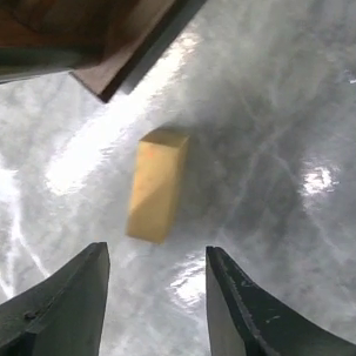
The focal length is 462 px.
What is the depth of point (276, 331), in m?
0.081
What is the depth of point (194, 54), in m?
0.149
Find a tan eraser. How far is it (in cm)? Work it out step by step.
Pixel: (156, 184)
Edges: (133, 179), (180, 187)
Span in the image = √((180 − 133)² + (187 − 179)²) = 48 px
True span ≈ 1.5 cm
Depth = focal length × true span ÷ span in the image = 462 × 1.5 ÷ 48 = 14.4 cm
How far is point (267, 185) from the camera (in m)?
0.158
